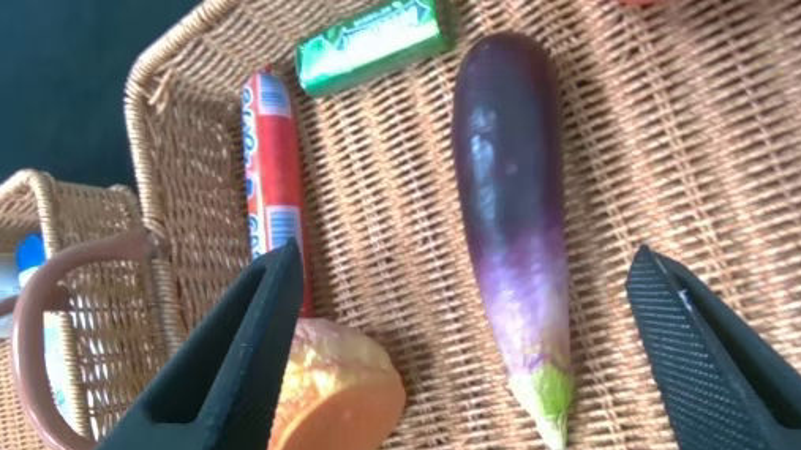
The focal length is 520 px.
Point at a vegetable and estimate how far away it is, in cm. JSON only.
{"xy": [504, 128], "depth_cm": 19.9}
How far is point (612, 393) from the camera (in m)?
0.217
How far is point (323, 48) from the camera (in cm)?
26.2
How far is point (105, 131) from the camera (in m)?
0.389
